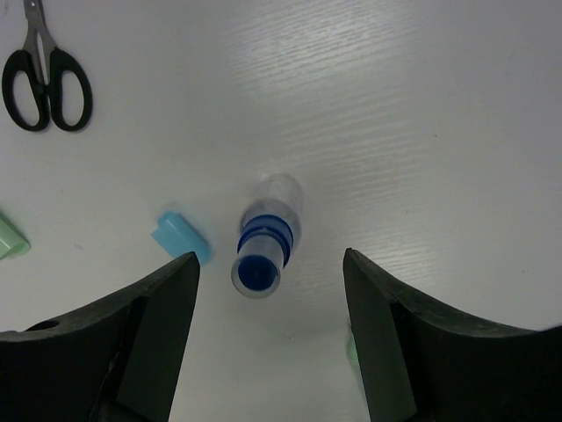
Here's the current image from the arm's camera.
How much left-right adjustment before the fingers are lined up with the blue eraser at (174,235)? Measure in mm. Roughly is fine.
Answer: 69 left
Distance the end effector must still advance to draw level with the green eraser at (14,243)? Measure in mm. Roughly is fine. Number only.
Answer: 62
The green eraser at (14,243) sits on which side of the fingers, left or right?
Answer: left
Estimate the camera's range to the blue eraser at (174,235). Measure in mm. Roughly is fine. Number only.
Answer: 238
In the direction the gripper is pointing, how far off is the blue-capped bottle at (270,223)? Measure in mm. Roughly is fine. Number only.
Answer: 9
